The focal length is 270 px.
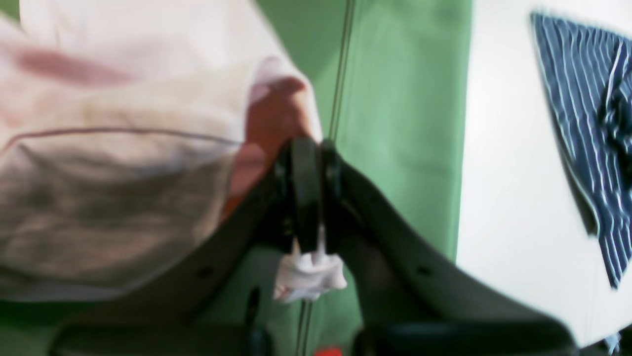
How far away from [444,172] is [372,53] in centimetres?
16.4

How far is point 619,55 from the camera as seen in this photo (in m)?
0.44

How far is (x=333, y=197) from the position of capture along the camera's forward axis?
91 millimetres

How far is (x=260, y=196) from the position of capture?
86mm

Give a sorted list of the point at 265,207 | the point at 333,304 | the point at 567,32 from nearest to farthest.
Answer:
the point at 265,207 < the point at 333,304 < the point at 567,32

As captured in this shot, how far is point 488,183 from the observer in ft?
1.16

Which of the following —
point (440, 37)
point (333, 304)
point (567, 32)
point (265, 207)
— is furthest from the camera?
point (567, 32)

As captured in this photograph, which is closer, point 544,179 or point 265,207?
point 265,207

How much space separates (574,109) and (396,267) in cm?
53.1

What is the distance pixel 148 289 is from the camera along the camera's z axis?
0.175 ft

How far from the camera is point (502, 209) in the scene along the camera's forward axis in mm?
359

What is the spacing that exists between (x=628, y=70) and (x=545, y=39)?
0.20m

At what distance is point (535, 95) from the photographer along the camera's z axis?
1.271 feet

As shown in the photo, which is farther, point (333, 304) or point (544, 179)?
point (544, 179)

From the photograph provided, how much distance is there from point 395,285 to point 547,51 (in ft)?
1.68

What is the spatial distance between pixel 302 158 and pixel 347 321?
244 millimetres

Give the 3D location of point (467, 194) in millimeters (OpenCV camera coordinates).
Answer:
(190, 20, 340)

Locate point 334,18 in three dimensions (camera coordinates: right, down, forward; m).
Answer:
(0.019, -0.176, 0.297)

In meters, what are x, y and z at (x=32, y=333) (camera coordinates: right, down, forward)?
(-0.217, 0.119, 0.202)

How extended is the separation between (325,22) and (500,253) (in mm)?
360

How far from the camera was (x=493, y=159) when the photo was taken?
357 millimetres

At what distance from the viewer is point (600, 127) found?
1.400ft
